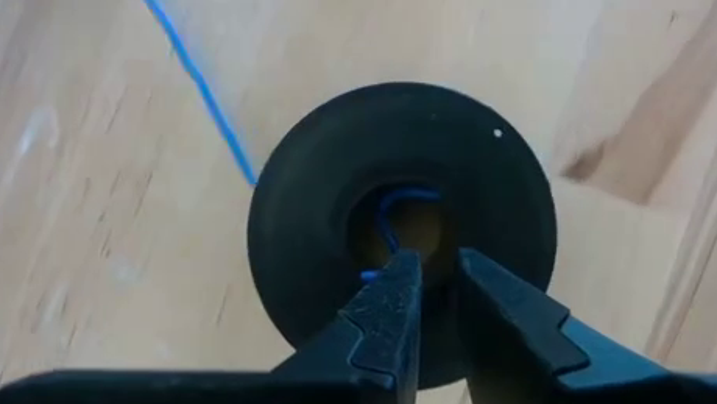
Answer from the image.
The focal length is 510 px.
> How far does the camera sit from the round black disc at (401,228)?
roughly 12.0 cm
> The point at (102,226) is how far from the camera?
roughly 14.9 cm
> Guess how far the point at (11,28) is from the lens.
roughly 15.0 cm
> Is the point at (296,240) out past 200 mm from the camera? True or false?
false
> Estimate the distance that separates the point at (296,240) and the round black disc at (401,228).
roughly 2.5 cm
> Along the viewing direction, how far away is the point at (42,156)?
roughly 15.0 cm
